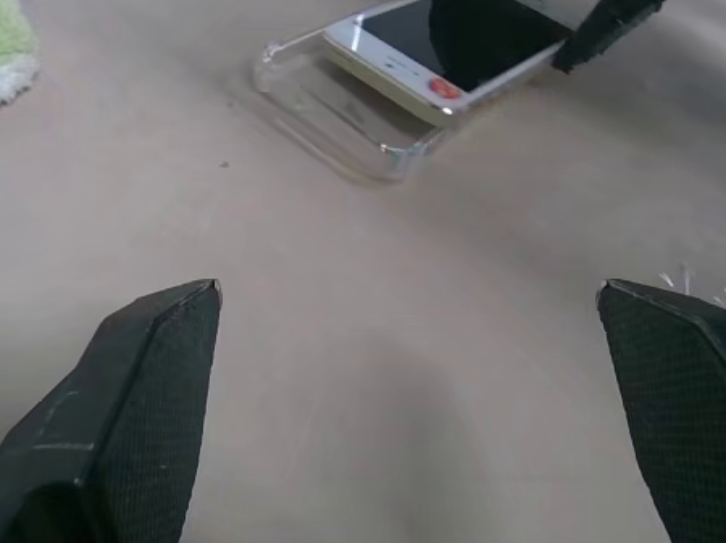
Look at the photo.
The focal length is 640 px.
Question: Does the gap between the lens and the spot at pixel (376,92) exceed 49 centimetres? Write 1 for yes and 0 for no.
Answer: 0

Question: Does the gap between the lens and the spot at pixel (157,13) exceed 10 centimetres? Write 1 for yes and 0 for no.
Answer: 1

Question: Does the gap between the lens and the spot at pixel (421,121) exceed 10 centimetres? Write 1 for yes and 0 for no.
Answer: 1

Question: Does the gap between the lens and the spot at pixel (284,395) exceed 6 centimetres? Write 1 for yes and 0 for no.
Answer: 1

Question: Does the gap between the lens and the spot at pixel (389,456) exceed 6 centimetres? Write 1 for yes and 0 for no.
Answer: 1

